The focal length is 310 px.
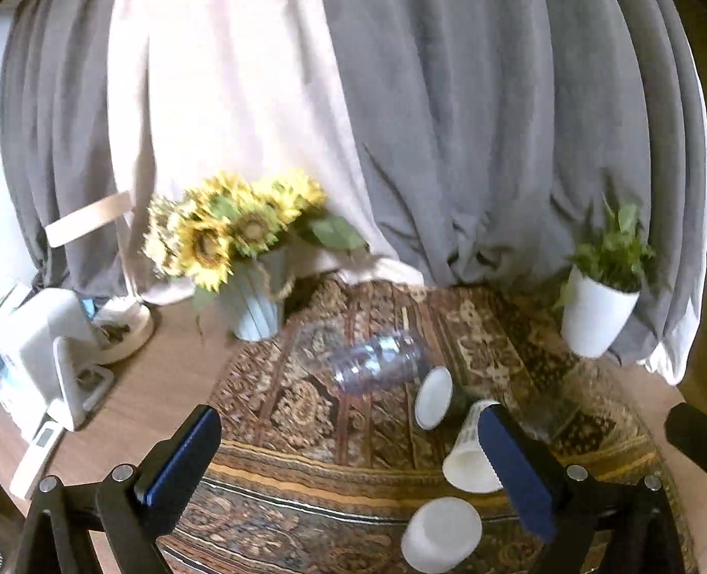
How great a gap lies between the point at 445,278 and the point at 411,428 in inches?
12.74

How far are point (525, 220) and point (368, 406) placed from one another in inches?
14.84

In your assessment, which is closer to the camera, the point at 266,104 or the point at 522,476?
the point at 522,476

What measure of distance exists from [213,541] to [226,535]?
1.6 cm

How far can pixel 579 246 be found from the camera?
389 millimetres

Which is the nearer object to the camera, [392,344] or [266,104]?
[392,344]

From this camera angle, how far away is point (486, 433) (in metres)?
0.098

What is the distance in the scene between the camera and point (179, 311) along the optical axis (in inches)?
24.18

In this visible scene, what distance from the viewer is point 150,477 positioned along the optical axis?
0.059 m

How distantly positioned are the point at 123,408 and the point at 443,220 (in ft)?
2.007

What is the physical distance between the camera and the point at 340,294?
0.653 meters

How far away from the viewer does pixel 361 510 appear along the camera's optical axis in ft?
0.853

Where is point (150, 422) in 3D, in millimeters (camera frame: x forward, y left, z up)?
(349, 293, -187)

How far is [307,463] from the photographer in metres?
0.312

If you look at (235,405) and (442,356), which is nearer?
(235,405)

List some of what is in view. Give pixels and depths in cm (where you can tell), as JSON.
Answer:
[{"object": "white pot", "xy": [601, 303], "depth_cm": 38.7}, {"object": "brown patterned woven cloth", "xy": [302, 507], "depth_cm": 26.2}, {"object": "pale blue bucket", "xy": [251, 257]}]

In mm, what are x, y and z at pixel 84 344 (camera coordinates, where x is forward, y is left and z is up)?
(342, 412, -76)

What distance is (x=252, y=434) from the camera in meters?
0.347
